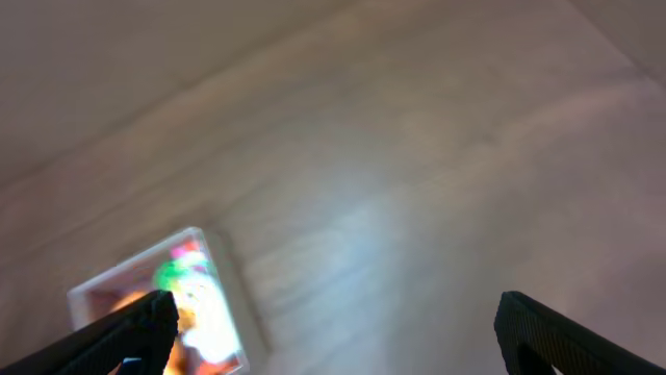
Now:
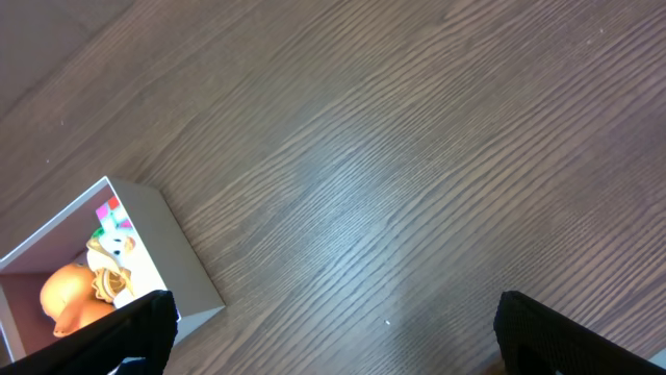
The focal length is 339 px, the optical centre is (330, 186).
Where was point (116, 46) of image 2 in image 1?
[204, 102]
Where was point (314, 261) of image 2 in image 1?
[351, 330]
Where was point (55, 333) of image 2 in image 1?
hidden
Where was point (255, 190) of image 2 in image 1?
[308, 255]
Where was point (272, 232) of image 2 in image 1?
[317, 296]
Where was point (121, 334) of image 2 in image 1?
on the gripper
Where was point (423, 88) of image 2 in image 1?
[465, 197]
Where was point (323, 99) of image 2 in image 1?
[378, 189]
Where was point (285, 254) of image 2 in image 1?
[326, 318]
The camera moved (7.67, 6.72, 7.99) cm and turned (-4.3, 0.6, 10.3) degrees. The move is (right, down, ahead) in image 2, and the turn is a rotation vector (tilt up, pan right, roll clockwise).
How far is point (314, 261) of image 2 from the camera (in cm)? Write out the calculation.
Match in image 1: (351, 330)
Lens distortion: small
With the camera's turn undone = (351, 330) rotated by (4.3, -0.6, -10.3) degrees = (369, 295)
Parallax in x = 369 − 314 = 55 px
Pixels from centre = 369 − 330 = 39 px
Depth = (focal length × move right − pixels from centre × move ahead) ÷ parallax = (339 × 7.67 − 39 × 7.99) ÷ 55 = (2600.13 − 311.61) ÷ 55 = 2288.52 ÷ 55 = 41.6 cm
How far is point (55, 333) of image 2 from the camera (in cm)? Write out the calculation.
Match in image 1: hidden, so can't triangulate
Estimated depth ≈ 39.4 cm
